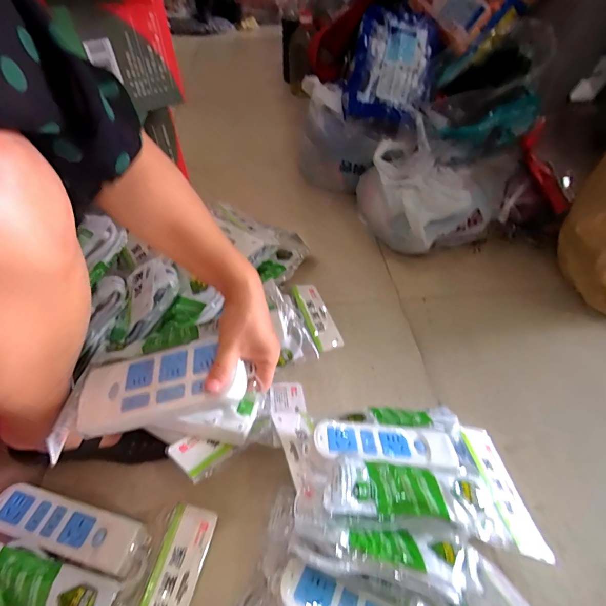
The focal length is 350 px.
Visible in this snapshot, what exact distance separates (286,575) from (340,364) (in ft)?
1.105

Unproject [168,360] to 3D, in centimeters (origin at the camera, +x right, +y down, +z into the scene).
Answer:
(-15.3, 6.6, 40.2)

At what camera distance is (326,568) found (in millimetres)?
327

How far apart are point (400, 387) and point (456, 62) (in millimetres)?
681

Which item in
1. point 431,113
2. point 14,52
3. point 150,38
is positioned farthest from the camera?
point 431,113

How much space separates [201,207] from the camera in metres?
0.349

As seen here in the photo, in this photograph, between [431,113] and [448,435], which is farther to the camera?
[431,113]

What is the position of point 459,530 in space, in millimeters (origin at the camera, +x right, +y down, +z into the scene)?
(160, 234, 360)

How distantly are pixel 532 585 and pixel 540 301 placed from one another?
1.654ft

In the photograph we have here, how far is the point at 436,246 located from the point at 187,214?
629 mm

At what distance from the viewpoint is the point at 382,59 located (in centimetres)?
73.8

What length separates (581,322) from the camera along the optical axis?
0.685 m

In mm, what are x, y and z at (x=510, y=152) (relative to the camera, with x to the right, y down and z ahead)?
(441, -320, 746)

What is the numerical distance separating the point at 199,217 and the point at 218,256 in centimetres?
4.2

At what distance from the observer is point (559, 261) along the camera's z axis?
0.738 m

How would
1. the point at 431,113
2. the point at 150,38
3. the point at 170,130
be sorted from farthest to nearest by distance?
the point at 431,113 → the point at 170,130 → the point at 150,38

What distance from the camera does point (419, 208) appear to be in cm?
72.2

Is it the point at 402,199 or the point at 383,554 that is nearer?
the point at 383,554

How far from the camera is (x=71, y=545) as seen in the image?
417mm

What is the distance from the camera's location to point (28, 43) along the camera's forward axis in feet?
0.700

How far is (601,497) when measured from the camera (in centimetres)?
47.0

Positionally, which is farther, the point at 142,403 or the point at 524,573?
the point at 524,573
